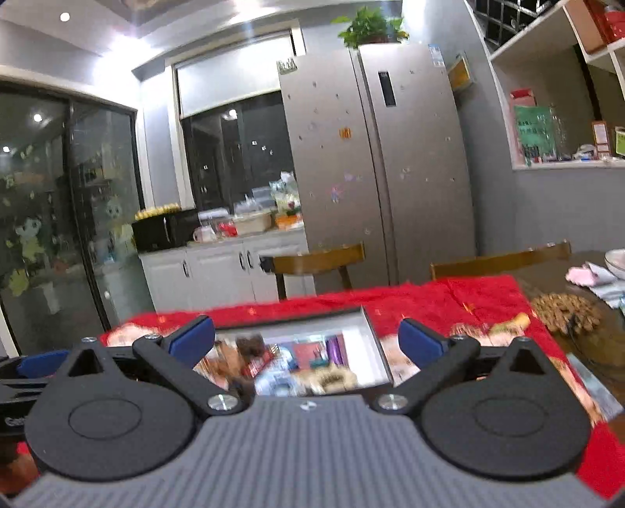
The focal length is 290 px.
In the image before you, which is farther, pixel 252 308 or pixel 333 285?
pixel 333 285

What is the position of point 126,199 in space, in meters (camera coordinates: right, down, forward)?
(-1.556, -0.414, 2.107)

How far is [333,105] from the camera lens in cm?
137.2

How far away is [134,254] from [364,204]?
1.923 meters

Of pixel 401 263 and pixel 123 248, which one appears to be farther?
pixel 123 248

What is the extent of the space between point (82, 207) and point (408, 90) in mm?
2209

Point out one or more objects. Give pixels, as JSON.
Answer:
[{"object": "pink cloth", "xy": [586, 276]}, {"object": "brown woven mat", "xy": [566, 313]}, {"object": "white bowl", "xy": [616, 262]}]

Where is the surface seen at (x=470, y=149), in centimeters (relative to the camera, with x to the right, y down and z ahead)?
(91.1, -56.3, 140.2)

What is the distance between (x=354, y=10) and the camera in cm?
183.6

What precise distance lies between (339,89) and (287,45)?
3.857ft

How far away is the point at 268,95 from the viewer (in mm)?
2177

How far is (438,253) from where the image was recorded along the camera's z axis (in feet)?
4.797

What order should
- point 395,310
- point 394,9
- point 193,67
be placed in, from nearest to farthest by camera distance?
point 395,310, point 394,9, point 193,67

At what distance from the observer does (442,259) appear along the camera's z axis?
1.466 metres

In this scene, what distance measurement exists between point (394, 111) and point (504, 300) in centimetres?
120.6

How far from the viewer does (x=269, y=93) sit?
2.166 metres

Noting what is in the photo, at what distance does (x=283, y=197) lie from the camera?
82.24 inches

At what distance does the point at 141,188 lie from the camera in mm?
2286
